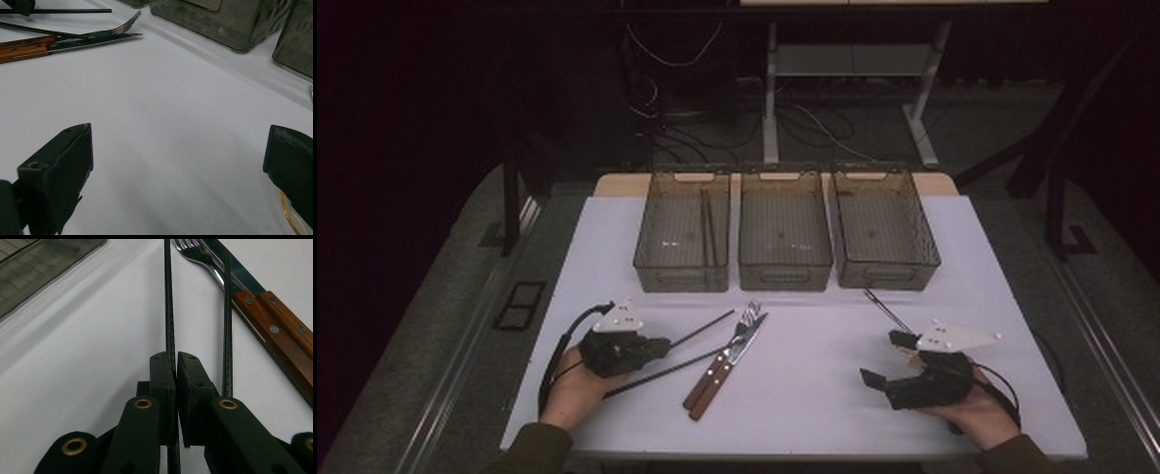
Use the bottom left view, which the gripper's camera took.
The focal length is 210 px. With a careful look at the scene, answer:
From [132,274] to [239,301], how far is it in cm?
8.3

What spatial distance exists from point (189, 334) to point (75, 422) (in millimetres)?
87

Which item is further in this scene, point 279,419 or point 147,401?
point 279,419

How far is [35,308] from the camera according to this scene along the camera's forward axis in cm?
14.4

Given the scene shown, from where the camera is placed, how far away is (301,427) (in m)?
0.12

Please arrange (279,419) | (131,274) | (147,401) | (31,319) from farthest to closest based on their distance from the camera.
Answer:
(131,274)
(31,319)
(279,419)
(147,401)

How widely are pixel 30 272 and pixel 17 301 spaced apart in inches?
1.06

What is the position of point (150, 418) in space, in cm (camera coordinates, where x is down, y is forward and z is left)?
(1.8, 6.3, 0.2)

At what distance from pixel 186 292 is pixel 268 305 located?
0.190 ft

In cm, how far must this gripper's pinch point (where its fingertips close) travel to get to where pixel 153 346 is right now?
2.8

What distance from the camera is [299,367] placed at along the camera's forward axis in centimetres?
12.3

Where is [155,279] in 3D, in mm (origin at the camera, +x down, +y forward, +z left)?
(-60, 165, 0)

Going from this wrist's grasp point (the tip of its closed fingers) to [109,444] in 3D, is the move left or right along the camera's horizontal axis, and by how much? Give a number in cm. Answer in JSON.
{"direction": "left", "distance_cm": 2.2}

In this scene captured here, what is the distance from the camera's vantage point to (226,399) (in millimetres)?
73

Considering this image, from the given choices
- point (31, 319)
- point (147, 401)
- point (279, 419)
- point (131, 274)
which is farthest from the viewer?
point (131, 274)

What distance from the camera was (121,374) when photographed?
0.12 meters

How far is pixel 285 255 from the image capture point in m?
0.19

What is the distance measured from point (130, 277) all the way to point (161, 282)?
2.4 cm

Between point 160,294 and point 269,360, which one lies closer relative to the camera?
point 269,360

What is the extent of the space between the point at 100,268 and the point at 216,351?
111mm

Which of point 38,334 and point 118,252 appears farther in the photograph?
point 118,252

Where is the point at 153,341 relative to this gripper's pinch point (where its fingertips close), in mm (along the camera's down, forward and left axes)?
(-17, 24, 10)

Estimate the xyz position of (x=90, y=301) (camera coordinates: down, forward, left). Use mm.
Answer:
(-39, 151, 47)

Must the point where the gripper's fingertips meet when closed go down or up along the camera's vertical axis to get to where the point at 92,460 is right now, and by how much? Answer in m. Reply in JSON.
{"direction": "down", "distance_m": 0.018}

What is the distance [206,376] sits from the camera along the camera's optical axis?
0.08 m

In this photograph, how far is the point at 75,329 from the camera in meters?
0.14

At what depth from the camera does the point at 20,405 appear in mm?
113
